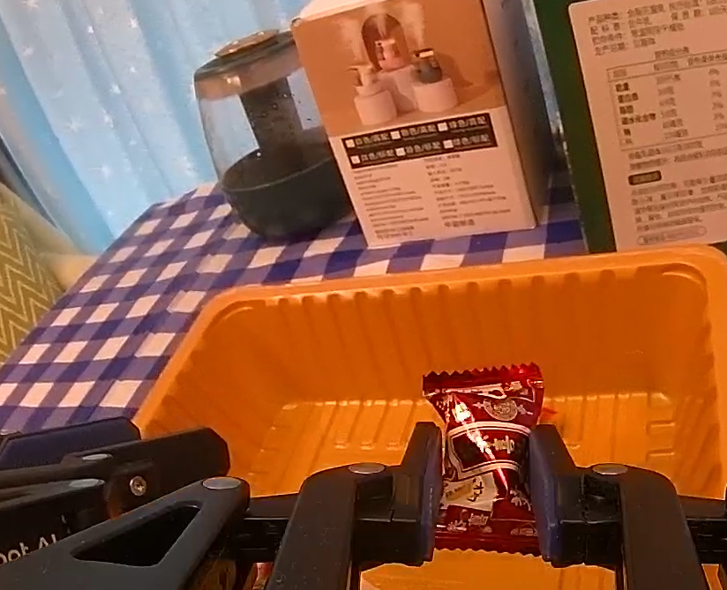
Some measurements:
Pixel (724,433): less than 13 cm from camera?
no

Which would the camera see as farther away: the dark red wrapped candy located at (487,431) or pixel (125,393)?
pixel (125,393)

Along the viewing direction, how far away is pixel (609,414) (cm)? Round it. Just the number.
29

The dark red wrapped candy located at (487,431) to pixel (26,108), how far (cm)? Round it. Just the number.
141

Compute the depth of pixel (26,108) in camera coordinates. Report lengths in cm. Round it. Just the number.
125

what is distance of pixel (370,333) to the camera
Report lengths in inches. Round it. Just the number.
13

